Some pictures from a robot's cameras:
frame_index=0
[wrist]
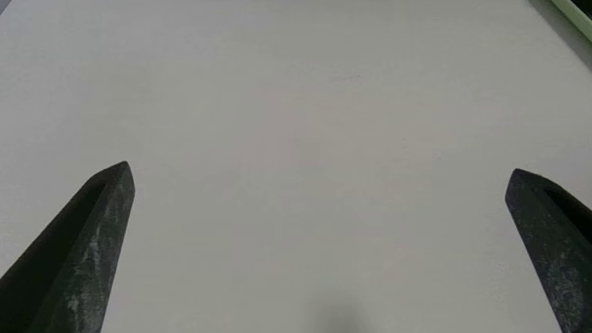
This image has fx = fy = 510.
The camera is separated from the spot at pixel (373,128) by 27.6 centimeters.
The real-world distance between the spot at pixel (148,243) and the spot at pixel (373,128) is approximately 13.1 centimeters.
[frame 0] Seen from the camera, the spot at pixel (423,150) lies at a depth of 26.1 centimeters.
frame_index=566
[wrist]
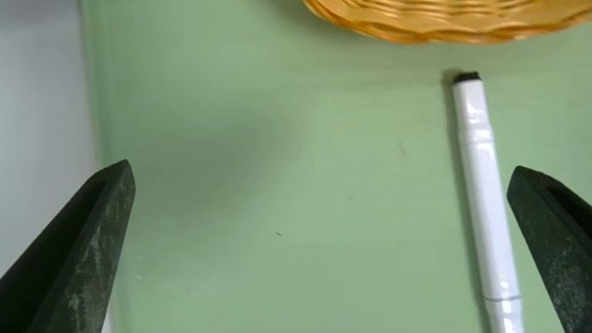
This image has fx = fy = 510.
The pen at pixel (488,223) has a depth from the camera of 25.6 centimeters.
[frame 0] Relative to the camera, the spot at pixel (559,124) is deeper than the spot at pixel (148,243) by 4.0 centimeters.
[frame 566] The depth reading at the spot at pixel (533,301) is 26.6 centimeters.
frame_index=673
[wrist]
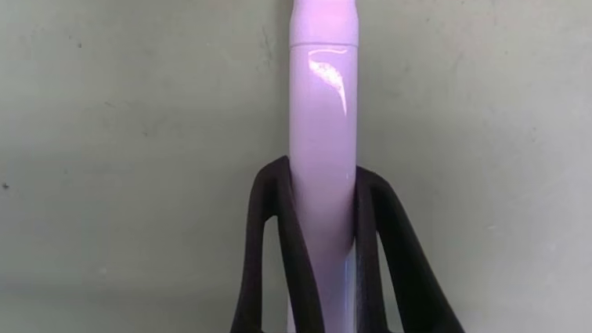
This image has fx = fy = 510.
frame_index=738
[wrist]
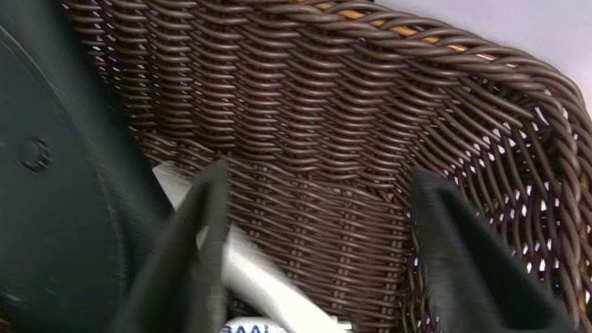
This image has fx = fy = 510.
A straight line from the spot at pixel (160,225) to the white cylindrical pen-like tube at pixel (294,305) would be 8.3 centimeters long.
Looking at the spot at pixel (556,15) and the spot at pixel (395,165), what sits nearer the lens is the spot at pixel (556,15).
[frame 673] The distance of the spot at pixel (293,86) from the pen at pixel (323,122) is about 1.4 centimeters.
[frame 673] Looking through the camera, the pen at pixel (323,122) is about 14.3 centimeters away.
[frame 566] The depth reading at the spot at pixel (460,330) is 26.4 centimeters.
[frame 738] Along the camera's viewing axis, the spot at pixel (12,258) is 16.7 centimeters out.
